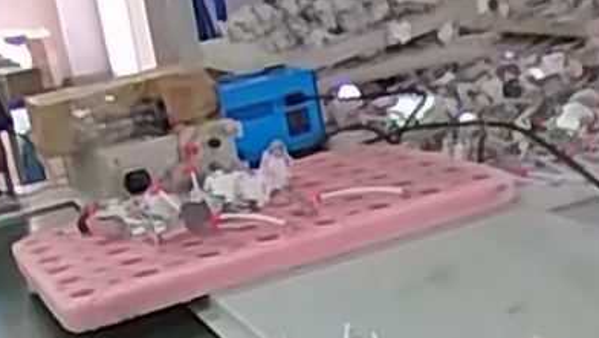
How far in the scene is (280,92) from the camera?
1.694 metres

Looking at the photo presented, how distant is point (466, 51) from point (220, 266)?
119.1cm

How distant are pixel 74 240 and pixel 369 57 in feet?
3.326

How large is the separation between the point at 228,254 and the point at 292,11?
1106 millimetres

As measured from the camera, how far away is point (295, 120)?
68.91 inches

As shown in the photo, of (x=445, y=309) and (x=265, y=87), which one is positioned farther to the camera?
(x=265, y=87)

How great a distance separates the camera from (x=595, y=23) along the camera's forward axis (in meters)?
2.301

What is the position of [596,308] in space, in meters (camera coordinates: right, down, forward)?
(0.261, 0.122, 0.914)

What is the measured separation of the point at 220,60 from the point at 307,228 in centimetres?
108.3

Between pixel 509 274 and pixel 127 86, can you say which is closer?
pixel 509 274

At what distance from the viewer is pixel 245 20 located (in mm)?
2143

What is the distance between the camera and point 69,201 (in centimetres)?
177.8

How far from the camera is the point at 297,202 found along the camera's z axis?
1.239 m

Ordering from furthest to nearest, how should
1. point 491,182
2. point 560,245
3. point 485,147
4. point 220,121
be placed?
point 220,121 → point 485,147 → point 491,182 → point 560,245

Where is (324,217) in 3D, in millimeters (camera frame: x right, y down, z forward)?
(29, 56, 1189)

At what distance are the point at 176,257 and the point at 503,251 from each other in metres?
0.358

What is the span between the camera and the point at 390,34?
7.297 feet

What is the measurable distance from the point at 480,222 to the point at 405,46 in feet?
3.520

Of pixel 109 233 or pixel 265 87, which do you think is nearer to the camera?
pixel 109 233

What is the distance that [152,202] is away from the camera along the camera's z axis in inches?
51.75

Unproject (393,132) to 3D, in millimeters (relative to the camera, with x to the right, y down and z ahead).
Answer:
(148, -58, 1645)

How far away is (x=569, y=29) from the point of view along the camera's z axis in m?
2.335

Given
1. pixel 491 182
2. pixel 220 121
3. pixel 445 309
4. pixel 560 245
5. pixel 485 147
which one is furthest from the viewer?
pixel 220 121
